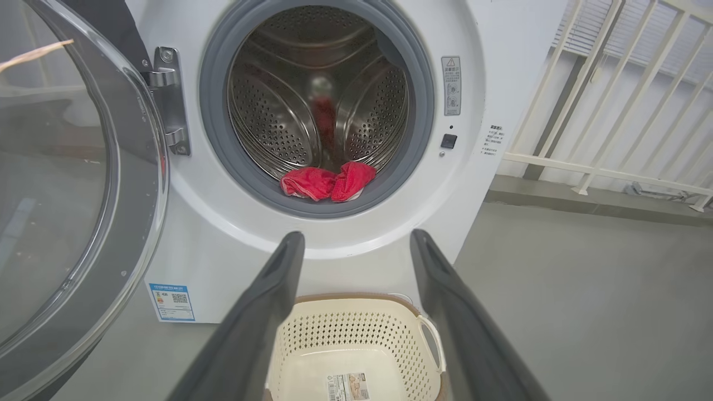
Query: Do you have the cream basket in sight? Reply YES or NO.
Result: YES
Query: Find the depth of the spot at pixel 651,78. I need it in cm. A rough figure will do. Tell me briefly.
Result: From the viewpoint of this photo, the spot at pixel 651,78 is 124 cm away.
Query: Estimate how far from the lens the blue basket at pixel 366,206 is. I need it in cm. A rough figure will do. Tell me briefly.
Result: This photo doesn't show any blue basket.
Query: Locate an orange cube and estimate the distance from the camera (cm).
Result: I don't see an orange cube.
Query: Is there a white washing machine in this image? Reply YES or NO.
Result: YES
